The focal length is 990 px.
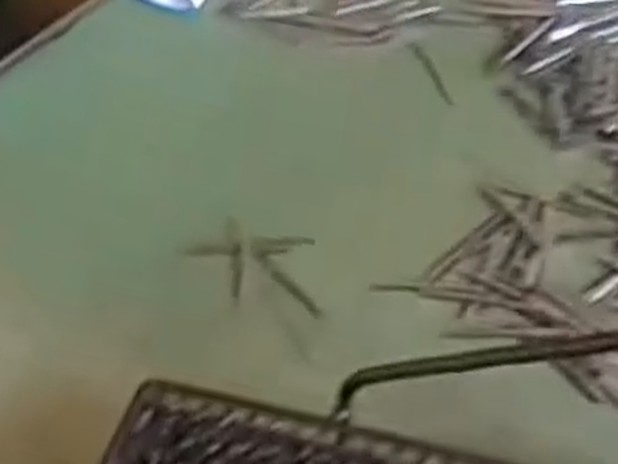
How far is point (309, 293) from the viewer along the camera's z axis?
59.5 centimetres

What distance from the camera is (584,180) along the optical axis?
0.634 m

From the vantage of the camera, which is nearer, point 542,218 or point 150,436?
point 150,436

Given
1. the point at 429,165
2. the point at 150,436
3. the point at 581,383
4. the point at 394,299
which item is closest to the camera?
the point at 150,436

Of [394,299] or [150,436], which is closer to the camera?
[150,436]

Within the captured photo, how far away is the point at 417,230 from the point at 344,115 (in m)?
0.119

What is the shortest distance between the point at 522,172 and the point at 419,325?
0.140 m

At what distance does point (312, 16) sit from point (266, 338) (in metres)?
0.292

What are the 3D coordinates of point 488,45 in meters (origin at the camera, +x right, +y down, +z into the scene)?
(0.131, -0.136, 0.715)

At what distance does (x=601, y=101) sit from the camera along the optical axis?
2.179ft

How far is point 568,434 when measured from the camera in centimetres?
51.8

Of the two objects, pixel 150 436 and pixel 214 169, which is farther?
pixel 214 169

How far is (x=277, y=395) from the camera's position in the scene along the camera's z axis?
1.811 ft

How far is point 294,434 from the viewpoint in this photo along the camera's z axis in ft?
1.501

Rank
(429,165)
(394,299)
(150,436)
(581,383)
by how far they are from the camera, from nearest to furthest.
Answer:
(150,436) < (581,383) < (394,299) < (429,165)

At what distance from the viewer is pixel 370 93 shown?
0.702 m

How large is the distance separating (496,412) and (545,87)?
263 millimetres

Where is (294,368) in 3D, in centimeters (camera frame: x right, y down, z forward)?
(-0.8, 7.7, 56.1)

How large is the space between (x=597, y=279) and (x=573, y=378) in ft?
0.241

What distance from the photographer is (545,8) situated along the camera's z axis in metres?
0.730

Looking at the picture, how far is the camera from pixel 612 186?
62.6 cm

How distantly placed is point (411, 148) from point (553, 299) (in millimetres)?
157

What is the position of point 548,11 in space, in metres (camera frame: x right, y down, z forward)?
(0.179, -0.165, 0.729)
